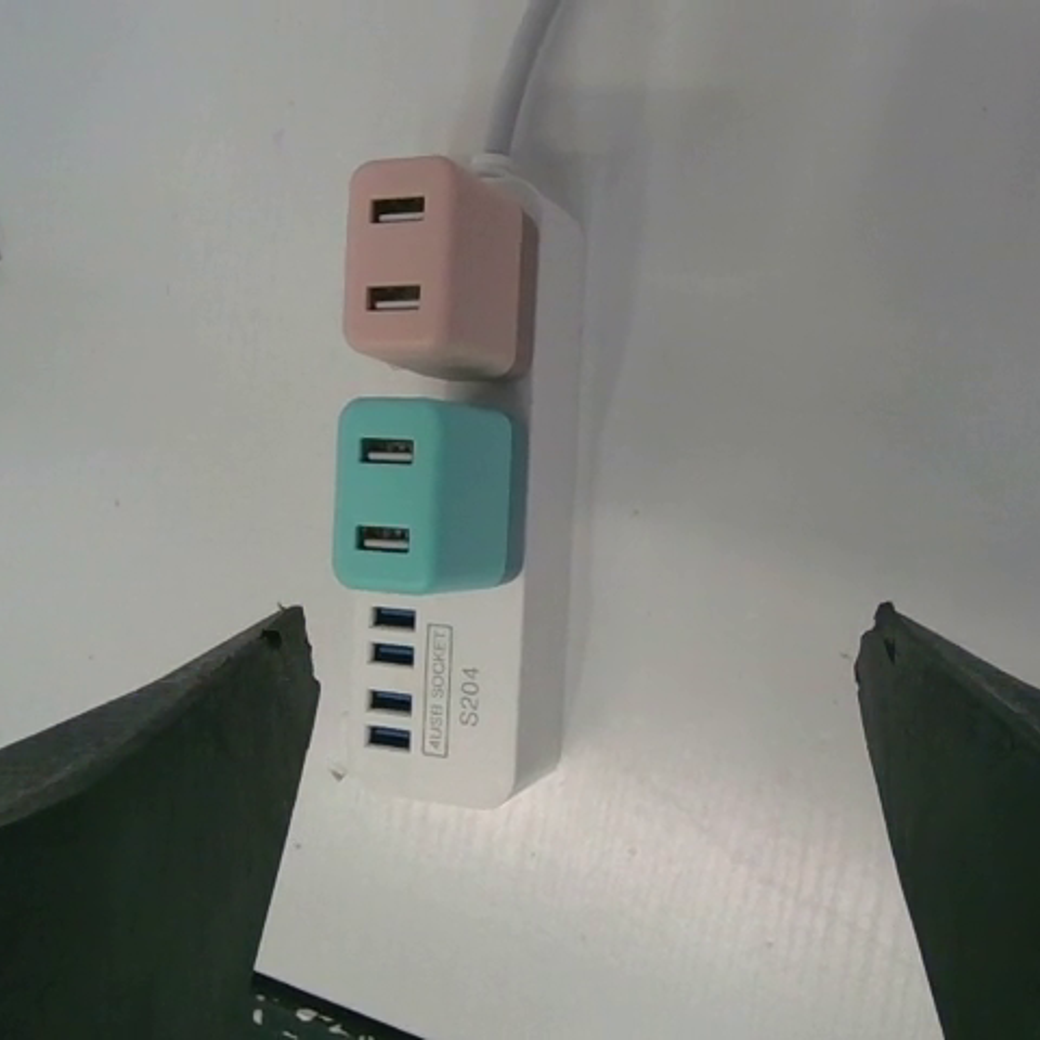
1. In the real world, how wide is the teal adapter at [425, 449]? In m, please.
0.040
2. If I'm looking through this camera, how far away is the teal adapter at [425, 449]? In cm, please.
18.7
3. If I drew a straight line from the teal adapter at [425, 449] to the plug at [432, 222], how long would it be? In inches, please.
1.8
